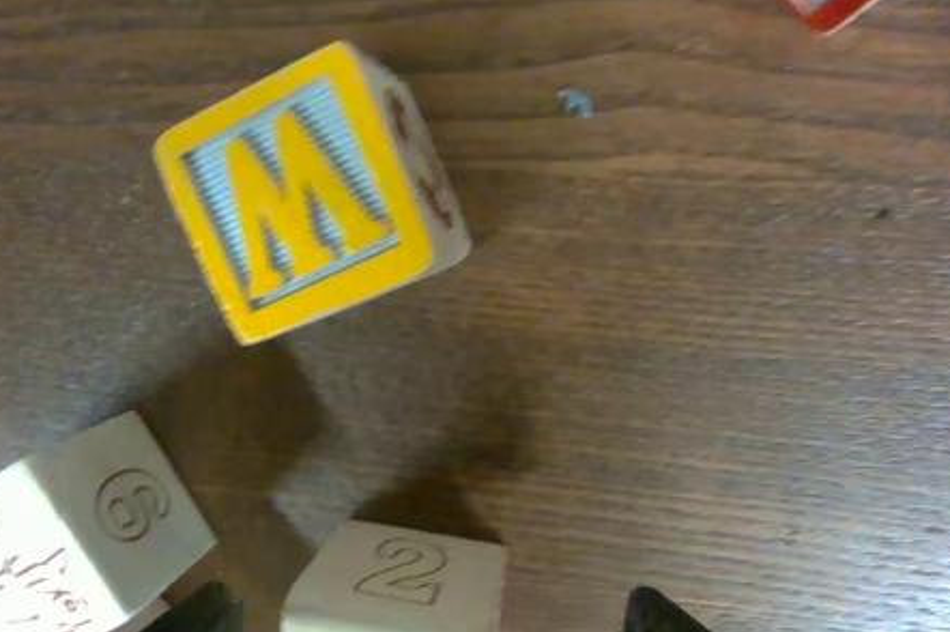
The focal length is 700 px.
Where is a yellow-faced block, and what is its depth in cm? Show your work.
Location: (299, 166)
Edges: (261, 80), (360, 302)
Apparent span = √((360 - 261)² + (302 - 80)²) = 243 px
True span ≈ 3.1 cm
Distance = focal length · true span / apparent span = 700 · 3.1 / 243 = 8.9 cm
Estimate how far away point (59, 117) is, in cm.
12.8
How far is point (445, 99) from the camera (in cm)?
11.4
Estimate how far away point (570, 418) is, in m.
0.119
